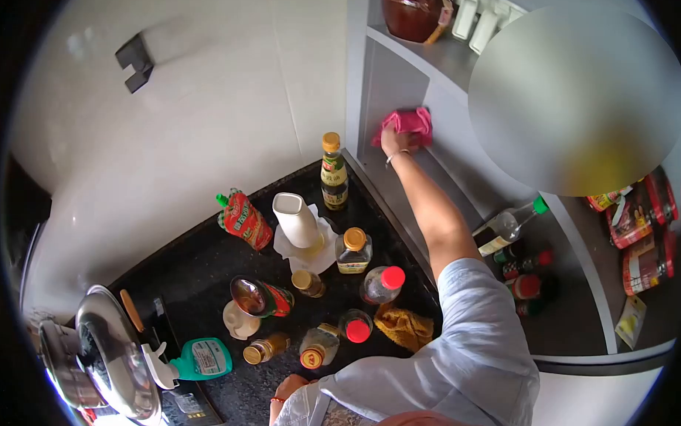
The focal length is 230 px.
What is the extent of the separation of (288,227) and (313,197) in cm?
21.9

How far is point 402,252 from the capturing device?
52.1 cm

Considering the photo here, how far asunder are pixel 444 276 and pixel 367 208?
0.32m

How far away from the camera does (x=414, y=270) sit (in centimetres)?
49.7

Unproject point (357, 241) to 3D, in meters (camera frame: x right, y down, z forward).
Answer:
(0.025, 0.041, 0.332)

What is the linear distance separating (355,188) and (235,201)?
0.30 meters

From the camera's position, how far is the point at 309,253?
557mm

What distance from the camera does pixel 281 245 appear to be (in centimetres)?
56.4

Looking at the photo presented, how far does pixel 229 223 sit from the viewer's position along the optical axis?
0.45 metres

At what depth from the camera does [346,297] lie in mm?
532

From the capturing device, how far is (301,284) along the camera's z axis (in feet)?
1.14

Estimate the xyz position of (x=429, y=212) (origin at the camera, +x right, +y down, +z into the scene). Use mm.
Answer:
(156, -1, 381)

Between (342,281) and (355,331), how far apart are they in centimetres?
22.4

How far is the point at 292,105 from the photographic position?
1.333 feet

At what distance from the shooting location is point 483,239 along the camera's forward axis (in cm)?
44.3

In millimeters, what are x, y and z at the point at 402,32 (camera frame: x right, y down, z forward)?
(82, -247, 232)

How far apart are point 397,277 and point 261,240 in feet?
1.22
